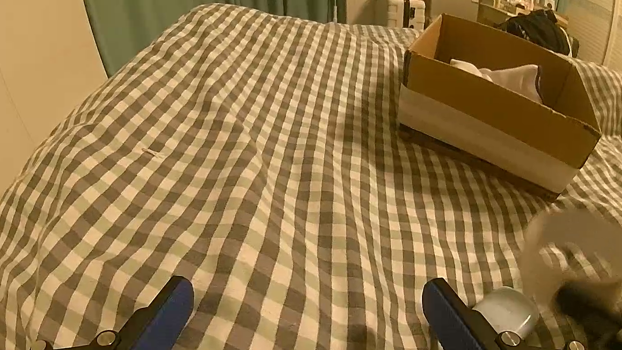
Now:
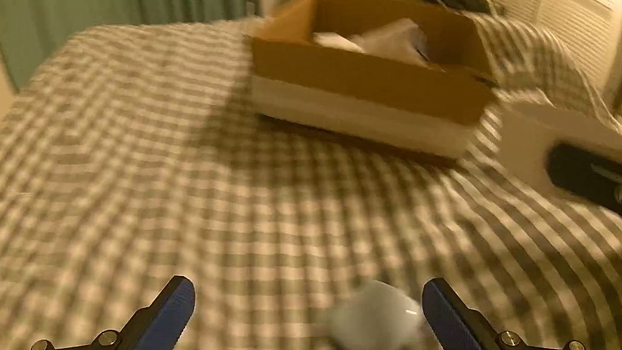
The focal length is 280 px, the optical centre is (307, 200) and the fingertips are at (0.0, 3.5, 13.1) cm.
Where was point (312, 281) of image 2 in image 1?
[456, 281]
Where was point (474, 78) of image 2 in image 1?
[586, 128]
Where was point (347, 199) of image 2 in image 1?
[478, 215]
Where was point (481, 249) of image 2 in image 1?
[576, 272]
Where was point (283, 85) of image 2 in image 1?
[428, 101]
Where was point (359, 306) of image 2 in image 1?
[494, 307]
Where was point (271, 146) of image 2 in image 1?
[409, 155]
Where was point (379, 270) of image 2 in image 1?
[504, 278]
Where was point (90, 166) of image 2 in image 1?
[243, 137]
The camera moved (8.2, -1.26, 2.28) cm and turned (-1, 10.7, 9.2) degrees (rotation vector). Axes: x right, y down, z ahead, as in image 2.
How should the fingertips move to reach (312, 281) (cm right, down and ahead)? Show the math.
Match in image 1: (456, 281)
Lens distortion: too large to triangulate
Estimated depth ≈ 18.2 cm
Right of the camera = (x - centre x) × depth / focal length = (312 - 307) × 18.2 / 280 = 0.3 cm
Down from the camera = (y - centre y) × depth / focal length = (281 - 200) × 18.2 / 280 = 5.3 cm
Offset = (right, down, depth) - fingertips = (0.3, 5.3, 18.2) - (0.0, 3.5, 13.1) = (0.3, 1.8, 5.1) cm
Is that point where the fingertips would close? no
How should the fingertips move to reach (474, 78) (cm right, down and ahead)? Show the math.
Match in image 1: (586, 128)
Lens distortion: too large to triangulate
Estimated depth ≈ 16.5 cm
Right of the camera ≈ 12.3 cm
Down from the camera ≈ -9.0 cm
Offset = (right, down, depth) - fingertips = (12.3, -9.0, 16.5) - (0.0, 3.5, 13.1) = (12.3, -12.5, 3.4) cm
Is that point where the fingertips would close? no
